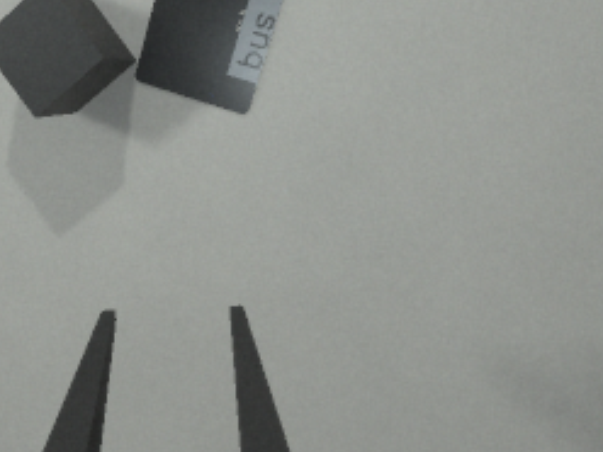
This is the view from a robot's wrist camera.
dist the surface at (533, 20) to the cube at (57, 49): 0.18 meters
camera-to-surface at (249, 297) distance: 0.29 meters
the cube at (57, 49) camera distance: 0.23 meters
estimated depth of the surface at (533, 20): 0.25 meters
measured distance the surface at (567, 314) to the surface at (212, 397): 0.16 meters
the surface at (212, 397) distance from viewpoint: 0.30 meters
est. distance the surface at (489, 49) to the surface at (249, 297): 0.14 meters
